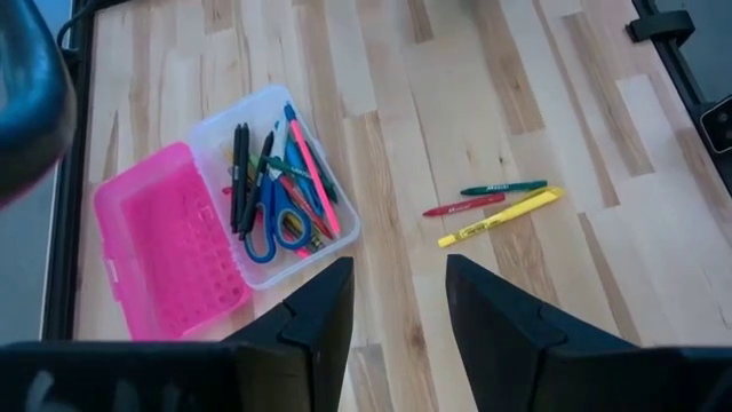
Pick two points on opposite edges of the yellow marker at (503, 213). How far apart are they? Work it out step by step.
Physical size ≈ 13.9 cm
Edge pixels: (438, 243), (560, 188)
Apparent size = √((560 − 438)² + (243 − 188)²) = 134 px
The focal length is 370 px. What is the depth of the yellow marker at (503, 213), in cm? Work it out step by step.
Distance from the camera = focal length × physical size / apparent size = 370 × 13.9 / 134 = 38.4 cm
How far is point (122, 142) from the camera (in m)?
0.496
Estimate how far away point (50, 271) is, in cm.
44.1
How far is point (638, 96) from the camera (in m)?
0.400
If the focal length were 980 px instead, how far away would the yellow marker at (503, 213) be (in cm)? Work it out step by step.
Distance from the camera = focal length × physical size / apparent size = 980 × 13.9 / 134 = 101.7 cm
